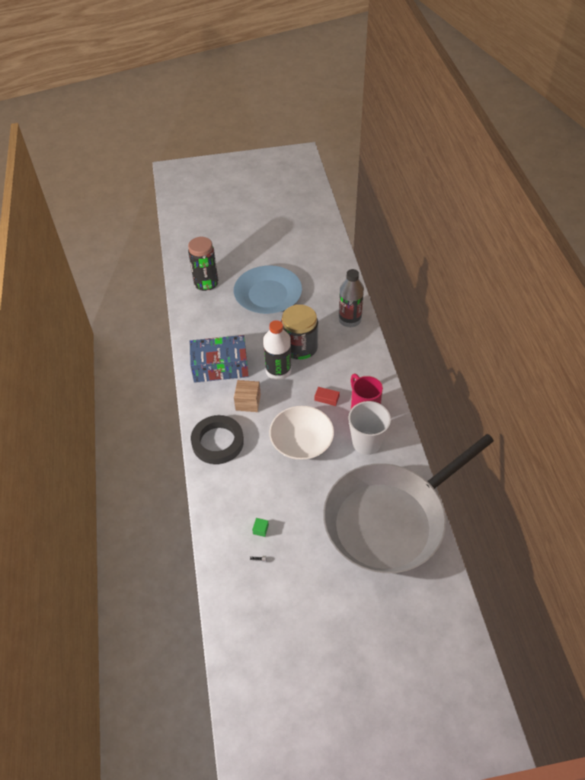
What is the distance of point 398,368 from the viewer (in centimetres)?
225.8

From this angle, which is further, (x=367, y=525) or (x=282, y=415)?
(x=282, y=415)

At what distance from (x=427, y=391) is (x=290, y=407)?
562mm

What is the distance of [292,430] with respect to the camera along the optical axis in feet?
5.15

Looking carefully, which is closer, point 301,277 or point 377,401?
point 377,401

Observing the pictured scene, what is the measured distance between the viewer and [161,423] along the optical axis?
2481mm

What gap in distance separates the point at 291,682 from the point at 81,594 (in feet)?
2.84

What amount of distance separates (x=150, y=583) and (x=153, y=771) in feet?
1.67

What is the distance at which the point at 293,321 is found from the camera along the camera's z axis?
1629 mm

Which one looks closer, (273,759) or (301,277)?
(273,759)

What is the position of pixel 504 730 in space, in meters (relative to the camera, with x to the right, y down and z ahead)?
(0.357, 0.573, 1.194)

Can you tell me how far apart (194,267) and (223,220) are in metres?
0.30

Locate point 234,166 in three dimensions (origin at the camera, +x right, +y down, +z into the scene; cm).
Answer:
(-17.7, -68.7, 218.0)

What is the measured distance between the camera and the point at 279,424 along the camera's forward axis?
1560 mm

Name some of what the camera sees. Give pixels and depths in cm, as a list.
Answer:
- box [218, 359]: 162.4 cm

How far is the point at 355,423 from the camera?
1.53 meters

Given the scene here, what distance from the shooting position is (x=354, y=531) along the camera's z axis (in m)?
1.42

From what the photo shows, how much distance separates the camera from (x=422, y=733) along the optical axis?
1.19 meters
